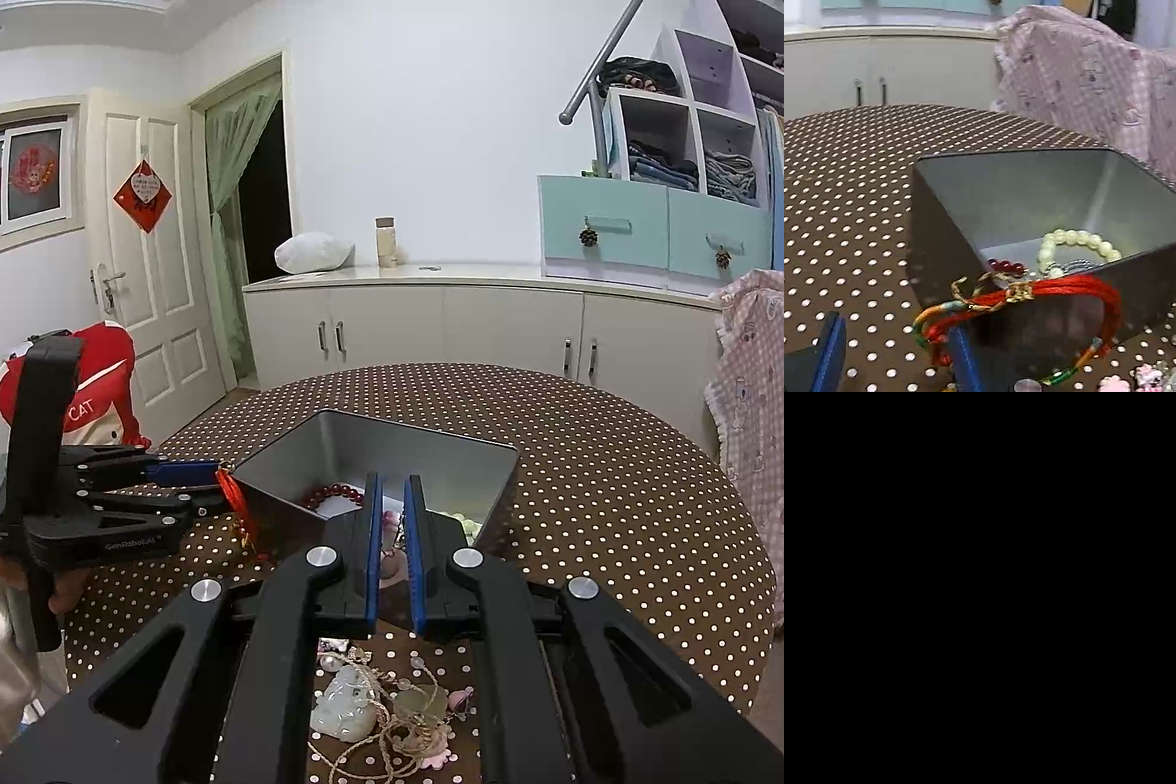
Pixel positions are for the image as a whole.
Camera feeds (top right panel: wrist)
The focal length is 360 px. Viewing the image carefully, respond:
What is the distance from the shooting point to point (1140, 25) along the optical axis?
51.54 inches

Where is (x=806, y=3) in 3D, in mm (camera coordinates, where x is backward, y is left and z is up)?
(-937, 505, 628)

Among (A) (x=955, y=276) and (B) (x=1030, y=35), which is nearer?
(A) (x=955, y=276)

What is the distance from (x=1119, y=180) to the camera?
227 millimetres

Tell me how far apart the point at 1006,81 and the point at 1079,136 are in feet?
2.284

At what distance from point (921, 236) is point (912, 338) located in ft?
0.157

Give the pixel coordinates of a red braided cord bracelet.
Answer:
(1019, 305)

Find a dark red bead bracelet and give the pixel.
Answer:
[1008,268]

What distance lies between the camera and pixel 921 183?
156 mm

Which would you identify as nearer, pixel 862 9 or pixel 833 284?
pixel 833 284

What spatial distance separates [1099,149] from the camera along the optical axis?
0.224m

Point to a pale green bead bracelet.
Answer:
[1078, 246]

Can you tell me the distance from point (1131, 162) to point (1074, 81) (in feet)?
2.608

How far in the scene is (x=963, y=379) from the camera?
87 mm

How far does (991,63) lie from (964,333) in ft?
3.489

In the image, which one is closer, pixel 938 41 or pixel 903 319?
pixel 903 319

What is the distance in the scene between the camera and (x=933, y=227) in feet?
0.488

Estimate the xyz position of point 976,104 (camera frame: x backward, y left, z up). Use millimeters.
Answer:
(-1112, 3, 284)

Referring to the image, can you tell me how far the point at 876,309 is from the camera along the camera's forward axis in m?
0.168

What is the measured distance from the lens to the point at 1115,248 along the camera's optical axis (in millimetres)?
234
